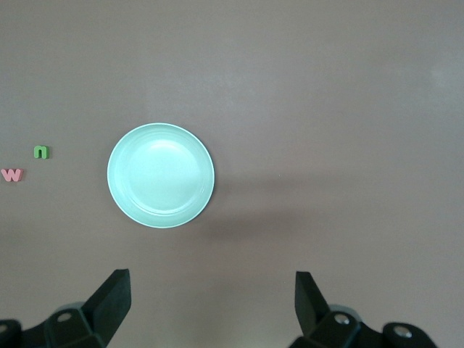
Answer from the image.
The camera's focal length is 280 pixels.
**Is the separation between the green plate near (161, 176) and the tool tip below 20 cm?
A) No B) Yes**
A) No

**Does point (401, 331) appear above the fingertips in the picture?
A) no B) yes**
A) no

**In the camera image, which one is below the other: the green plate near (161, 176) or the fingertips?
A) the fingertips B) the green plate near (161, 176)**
A) the fingertips

